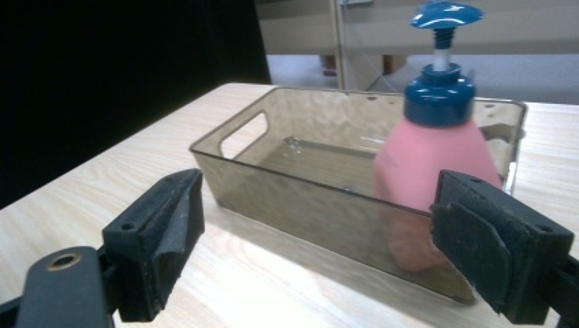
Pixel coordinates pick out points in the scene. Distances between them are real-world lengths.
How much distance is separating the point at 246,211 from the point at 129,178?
0.727 feet

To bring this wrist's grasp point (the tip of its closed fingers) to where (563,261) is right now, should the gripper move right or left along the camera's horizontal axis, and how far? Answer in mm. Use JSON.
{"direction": "right", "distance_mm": 50}

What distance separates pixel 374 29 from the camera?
1.54 metres

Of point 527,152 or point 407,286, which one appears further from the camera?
point 527,152

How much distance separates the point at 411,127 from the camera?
0.17 m

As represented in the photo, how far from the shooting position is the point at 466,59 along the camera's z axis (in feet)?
7.09

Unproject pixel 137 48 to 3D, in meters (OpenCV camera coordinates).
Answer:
(-0.533, -0.405, 1.036)

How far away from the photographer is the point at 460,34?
1.35 metres

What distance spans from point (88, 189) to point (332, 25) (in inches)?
60.85

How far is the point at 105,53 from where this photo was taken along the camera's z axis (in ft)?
3.09

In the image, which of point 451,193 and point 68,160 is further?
point 68,160

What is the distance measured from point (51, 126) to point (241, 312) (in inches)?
35.77

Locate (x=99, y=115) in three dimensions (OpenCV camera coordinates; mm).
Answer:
(-613, -156, 951)

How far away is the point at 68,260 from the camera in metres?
0.06

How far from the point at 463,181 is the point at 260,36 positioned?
4.647 feet

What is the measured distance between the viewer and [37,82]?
0.79 m

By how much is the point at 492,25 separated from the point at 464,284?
148.6 centimetres

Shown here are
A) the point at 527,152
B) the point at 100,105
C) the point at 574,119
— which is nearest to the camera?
the point at 527,152

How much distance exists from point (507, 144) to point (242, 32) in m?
1.31

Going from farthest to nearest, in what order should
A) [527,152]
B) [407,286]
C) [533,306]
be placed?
[527,152], [407,286], [533,306]

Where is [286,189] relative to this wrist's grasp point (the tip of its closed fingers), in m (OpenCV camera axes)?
(-0.011, 0.013, 0.119)

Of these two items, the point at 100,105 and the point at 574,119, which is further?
the point at 100,105

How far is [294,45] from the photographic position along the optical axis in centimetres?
185.3

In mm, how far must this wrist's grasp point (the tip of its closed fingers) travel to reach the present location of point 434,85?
97

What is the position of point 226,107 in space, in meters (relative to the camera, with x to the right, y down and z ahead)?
(-0.119, -0.107, 0.562)

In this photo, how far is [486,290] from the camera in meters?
0.07

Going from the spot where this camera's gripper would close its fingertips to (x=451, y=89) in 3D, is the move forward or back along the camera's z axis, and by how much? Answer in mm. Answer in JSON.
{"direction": "forward", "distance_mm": 44}
